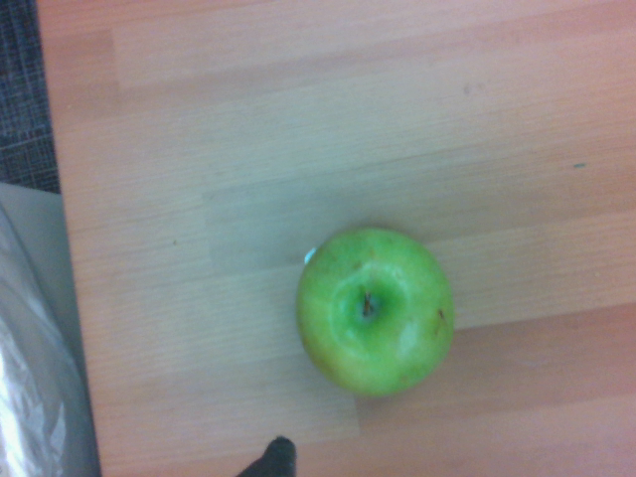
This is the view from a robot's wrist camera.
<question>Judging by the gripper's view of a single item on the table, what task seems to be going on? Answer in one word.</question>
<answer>Grasping</answer>
<question>If I'm looking through this camera, how far away is the spot at (346, 362)?</question>
<answer>24.5 centimetres</answer>
<question>How far back from the lens is the spot at (358, 346)?</question>
<answer>24.3 centimetres</answer>
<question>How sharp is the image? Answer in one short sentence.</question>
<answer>The image is slightly soft and grainy.</answer>
<question>distance from the yellow-green apple near (376, 308) to the spot at (427, 72)?</question>
<answer>12.1 centimetres</answer>
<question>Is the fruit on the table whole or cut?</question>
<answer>Whole and uncut</answer>
